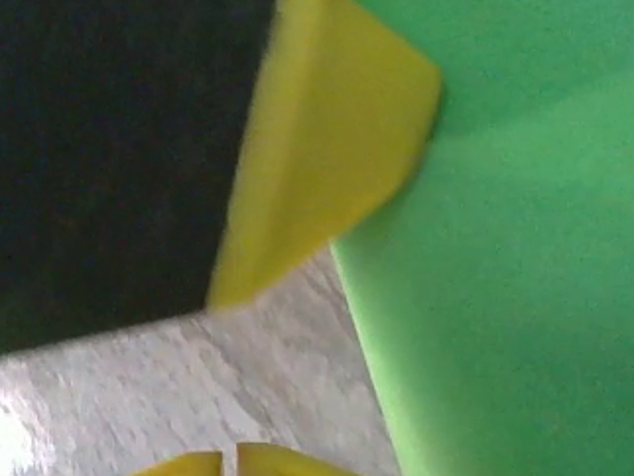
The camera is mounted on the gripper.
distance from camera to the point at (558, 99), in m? That's 0.095 metres.
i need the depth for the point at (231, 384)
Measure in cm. 13.2 centimetres from the camera.
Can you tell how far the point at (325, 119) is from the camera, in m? 0.077 metres or so.
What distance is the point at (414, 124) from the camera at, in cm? That's 9.7 centimetres.
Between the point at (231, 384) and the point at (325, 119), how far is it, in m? Straight line: 0.068 metres.
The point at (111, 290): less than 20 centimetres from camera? yes
